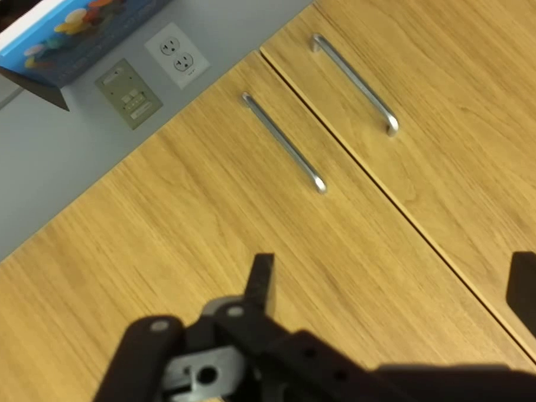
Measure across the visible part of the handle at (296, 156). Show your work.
Real size: about 11.4 cm
Opposite edges: (244, 93), (325, 191)
Size in the image = sqrt((325 - 244)^2 + (191 - 93)^2) = 127 px
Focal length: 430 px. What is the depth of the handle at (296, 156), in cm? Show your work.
Distance from the camera = focal length * real size / size in the image = 430 * 11.4 / 127 = 38.6 cm
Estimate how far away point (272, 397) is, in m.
0.10
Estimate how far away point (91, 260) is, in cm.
38.1
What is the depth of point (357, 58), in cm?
38.2
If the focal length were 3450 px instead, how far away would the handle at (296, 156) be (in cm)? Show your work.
Distance from the camera = focal length * real size / size in the image = 3450 * 11.4 / 127 = 309.7 cm
